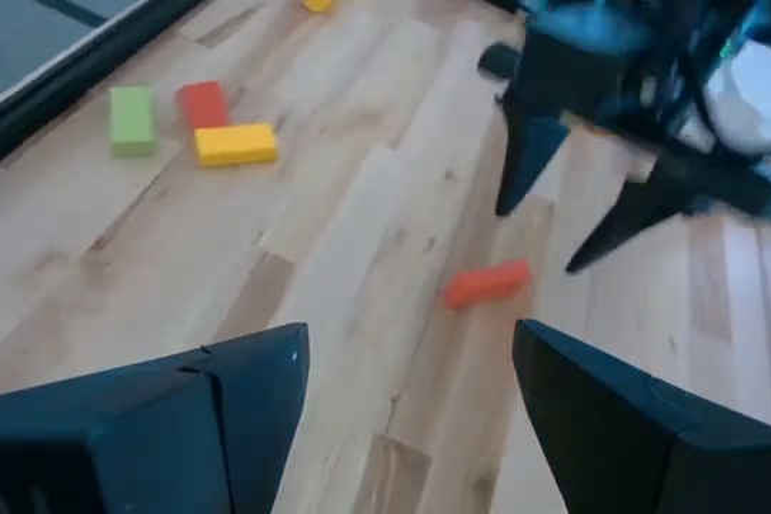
Input: Which way should I jog the tool to line it up with the green block near (132, 127), left or right?
Output: Left.
Input: Could you work out the full three-part move from my fingertips to the red block near (202, 99)?
Output: Left 0.149 meters / up 0.052 meters / forward 0.302 meters.
Input: Find the distance between the green block near (132, 127) and the camera.
Output: 0.350 meters.
Input: Along the hand's up/down axis, how far is the green block near (132, 127) from the gripper's pointing line?
Output: Up 0.032 meters.
